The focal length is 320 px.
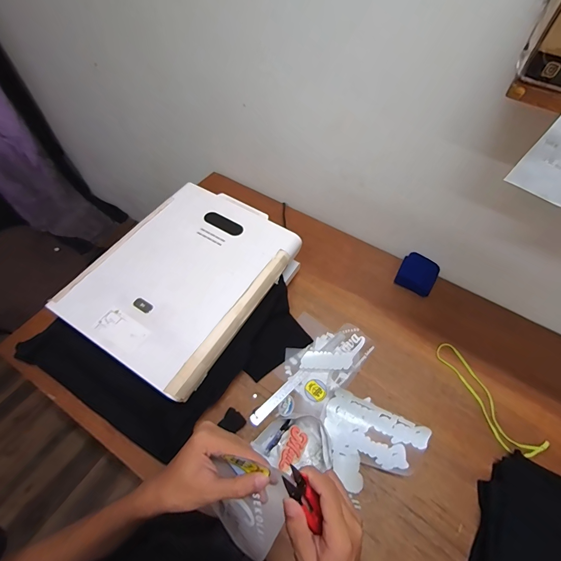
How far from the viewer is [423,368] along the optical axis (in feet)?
2.79

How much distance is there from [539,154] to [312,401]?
2.146 ft

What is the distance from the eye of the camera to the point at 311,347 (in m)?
0.87

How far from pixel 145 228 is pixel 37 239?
0.70 meters

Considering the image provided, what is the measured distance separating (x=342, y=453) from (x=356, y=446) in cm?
4.0

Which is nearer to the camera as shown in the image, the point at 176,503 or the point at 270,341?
the point at 176,503

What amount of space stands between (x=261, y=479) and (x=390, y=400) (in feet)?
1.90

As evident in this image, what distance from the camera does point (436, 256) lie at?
3.431ft

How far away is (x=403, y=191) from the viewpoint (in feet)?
3.29

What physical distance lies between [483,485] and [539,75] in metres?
0.78

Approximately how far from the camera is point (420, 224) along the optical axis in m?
1.03

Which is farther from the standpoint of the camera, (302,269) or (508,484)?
(302,269)

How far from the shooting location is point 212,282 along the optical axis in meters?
0.78

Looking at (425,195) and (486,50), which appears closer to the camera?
(486,50)

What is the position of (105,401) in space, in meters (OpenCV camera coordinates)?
(-0.407, 0.281, 0.741)

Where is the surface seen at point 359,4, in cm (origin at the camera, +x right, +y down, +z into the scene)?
(19.7, -68.6, 79.5)

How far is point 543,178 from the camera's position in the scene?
0.41m

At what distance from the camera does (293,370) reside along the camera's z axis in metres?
0.84

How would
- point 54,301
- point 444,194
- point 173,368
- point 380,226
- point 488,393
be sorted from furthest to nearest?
point 380,226, point 444,194, point 488,393, point 54,301, point 173,368

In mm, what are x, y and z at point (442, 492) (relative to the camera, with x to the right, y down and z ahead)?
(358, 469, 708)

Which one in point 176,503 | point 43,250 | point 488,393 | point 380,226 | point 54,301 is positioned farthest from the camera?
point 43,250

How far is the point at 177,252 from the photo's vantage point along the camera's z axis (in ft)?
2.67

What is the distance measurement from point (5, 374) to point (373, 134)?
1.94 m
